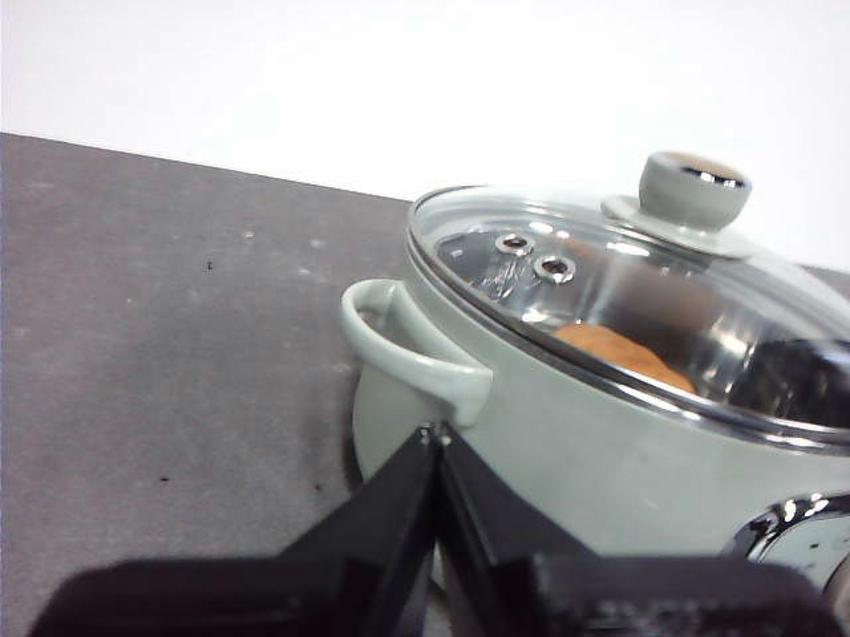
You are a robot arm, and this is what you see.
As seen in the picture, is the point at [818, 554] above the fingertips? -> No.
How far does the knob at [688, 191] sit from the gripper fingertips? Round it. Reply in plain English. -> The distance from the fingertips to the knob at [688, 191] is 0.18 m.
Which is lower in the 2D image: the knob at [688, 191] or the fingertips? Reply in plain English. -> In the 2D image, the fingertips appear lower than the knob at [688, 191].
